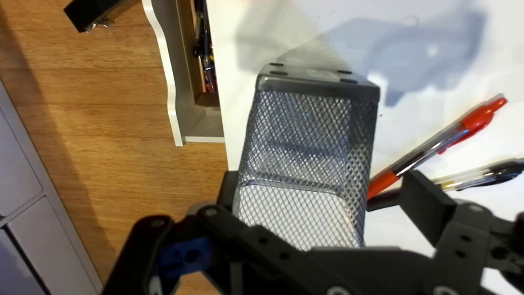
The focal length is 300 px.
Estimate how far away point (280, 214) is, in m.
0.183
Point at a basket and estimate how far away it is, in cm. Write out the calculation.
Location: (302, 139)
Edges: (242, 152), (370, 165)
Apparent span = √((370 − 242)² + (165 − 152)²) = 129 px
Physical span ≈ 7.6 cm
Distance = focal length × physical span ÷ apparent span = 300 × 7.6 ÷ 129 = 17.7 cm
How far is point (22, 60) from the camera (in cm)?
115.8
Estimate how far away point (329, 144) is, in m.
0.175
